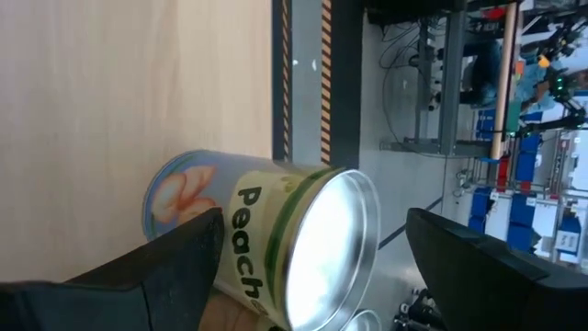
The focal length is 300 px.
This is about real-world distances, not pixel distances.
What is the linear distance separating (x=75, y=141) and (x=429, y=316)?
165.24 inches

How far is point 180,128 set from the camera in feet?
0.542

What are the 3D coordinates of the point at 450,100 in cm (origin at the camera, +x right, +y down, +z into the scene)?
(115.2, -48.1, 214.3)

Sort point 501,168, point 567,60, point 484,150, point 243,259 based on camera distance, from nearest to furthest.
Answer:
1. point 243,259
2. point 484,150
3. point 567,60
4. point 501,168

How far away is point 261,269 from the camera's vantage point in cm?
9.9

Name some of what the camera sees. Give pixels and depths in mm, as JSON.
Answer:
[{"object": "Peach can", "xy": [266, 244], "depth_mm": 99}]

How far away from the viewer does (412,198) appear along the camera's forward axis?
10.512 ft

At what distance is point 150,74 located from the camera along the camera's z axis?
0.149 meters

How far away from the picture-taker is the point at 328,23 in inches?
67.25

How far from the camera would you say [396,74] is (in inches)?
99.53

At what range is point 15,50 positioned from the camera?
11.1 centimetres

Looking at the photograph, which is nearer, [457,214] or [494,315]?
[494,315]

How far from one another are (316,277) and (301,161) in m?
1.545

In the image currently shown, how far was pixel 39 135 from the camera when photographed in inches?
4.68

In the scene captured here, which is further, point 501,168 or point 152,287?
point 501,168

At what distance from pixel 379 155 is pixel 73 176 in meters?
2.464

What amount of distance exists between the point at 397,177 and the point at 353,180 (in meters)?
2.848

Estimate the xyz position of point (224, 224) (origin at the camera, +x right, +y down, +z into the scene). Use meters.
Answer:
(-0.024, 0.021, 0.109)
